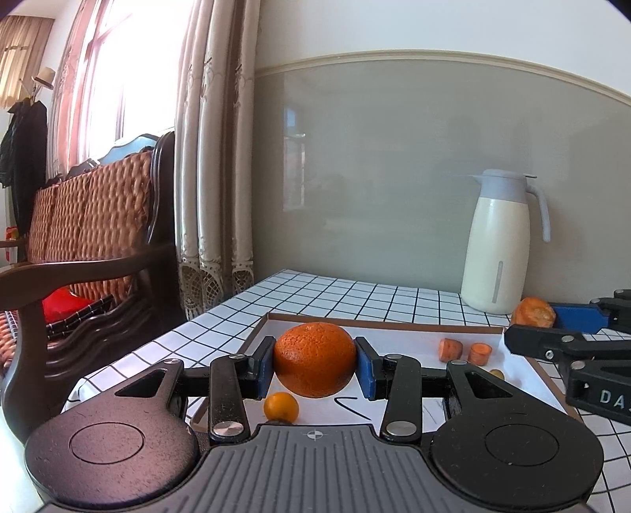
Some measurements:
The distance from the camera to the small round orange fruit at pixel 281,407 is 239 mm.
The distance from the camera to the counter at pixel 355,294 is 599 mm.
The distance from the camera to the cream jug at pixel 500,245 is 464 mm.
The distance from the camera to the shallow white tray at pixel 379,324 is 371 mm.
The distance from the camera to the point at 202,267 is 690 mm.
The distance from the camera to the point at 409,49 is 533 mm.
